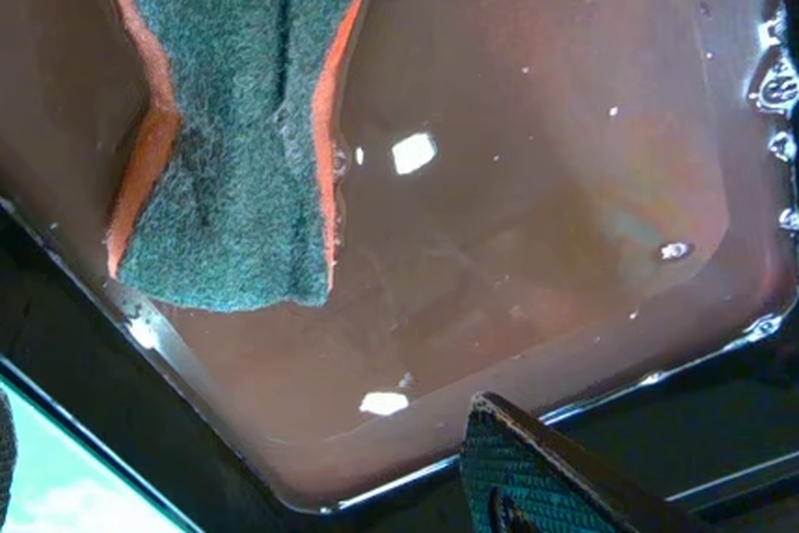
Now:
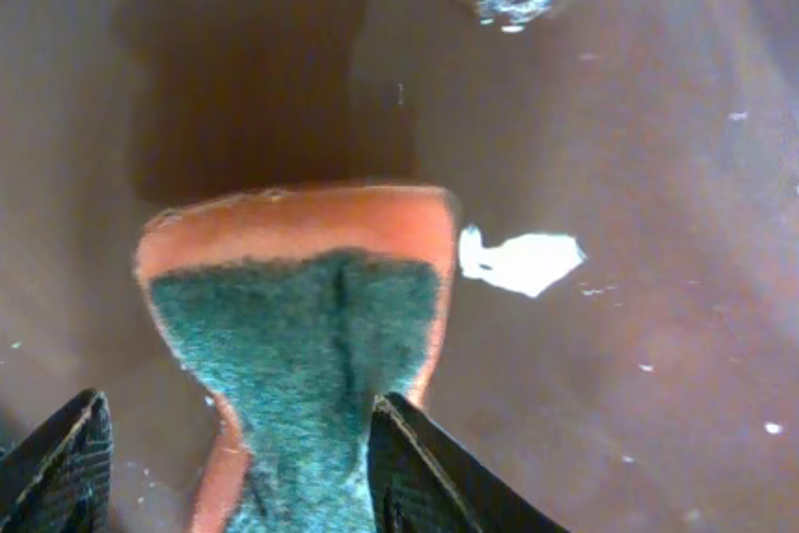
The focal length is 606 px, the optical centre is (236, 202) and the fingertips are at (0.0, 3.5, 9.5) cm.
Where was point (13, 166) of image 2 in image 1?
out of view
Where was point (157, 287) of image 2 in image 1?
out of view
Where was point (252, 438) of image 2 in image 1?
[184, 90]
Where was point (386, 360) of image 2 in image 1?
out of view
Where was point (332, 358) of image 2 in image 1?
out of view
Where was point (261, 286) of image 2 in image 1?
out of view
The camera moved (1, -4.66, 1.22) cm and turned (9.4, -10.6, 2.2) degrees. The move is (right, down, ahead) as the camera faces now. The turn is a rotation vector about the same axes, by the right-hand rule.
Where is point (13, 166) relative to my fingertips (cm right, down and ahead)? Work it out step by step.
In image 1: out of view, so can't triangulate
Depth ≈ 11.3 cm
Right of the camera = (x − centre x) × depth ÷ focal length = (13 − 236) × 11.3 ÷ 606 = -4.2 cm
Down from the camera = (y − centre y) × depth ÷ focal length = (166 − 202) × 11.3 ÷ 606 = -0.7 cm
From the fingertips = (right, down, depth) − fingertips = (-4.2, -0.7, 11.3) − (0.0, 3.5, 9.5) = (-4.2, -4.2, 1.8) cm
Would closing now pinch that exact spot? no
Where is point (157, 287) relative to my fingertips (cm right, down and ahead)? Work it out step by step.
In image 1: out of view, so can't triangulate
Depth ≈ 9.9 cm
Right of the camera = (x − centre x) × depth ÷ focal length = (157 − 236) × 9.9 ÷ 606 = -1.3 cm
Down from the camera = (y − centre y) × depth ÷ focal length = (287 − 202) × 9.9 ÷ 606 = 1.4 cm
From the fingertips = (right, down, depth) − fingertips = (-1.3, 1.4, 9.9) − (0.0, 3.5, 9.5) = (-1.3, -2.1, 0.4) cm
Would closing now pinch that exact spot? maybe
